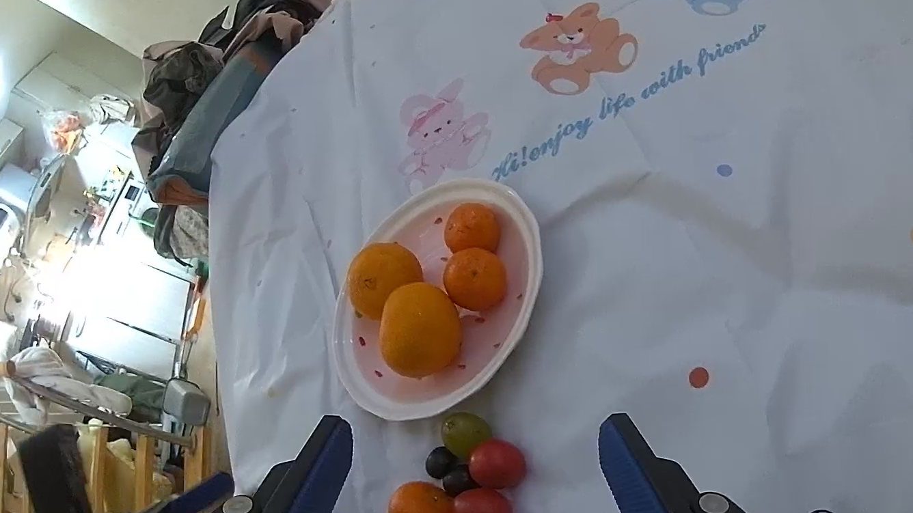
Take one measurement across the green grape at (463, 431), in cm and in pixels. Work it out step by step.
True span ~ 2.9 cm
Edges: (446, 448), (479, 416)
Span in pixels = sqrt((479 - 446)**2 + (448 - 416)**2) = 46 px
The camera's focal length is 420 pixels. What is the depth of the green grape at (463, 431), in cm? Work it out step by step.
Depth = focal length * true span / span in pixels = 420 * 2.9 / 46 = 26.5 cm
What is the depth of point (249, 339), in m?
0.45
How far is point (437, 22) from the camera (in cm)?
49.4
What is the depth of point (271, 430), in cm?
37.3
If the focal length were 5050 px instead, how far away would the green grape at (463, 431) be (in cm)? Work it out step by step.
Depth = focal length * true span / span in pixels = 5050 * 2.9 / 46 = 318.4 cm
